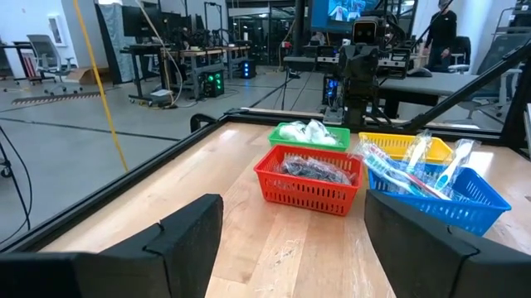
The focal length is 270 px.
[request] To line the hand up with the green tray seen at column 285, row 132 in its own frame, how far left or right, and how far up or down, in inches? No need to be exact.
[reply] right 1 in / down 4 in
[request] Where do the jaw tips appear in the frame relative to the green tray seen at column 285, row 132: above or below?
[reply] below
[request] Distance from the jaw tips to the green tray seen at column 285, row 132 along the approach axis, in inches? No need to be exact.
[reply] 16 in
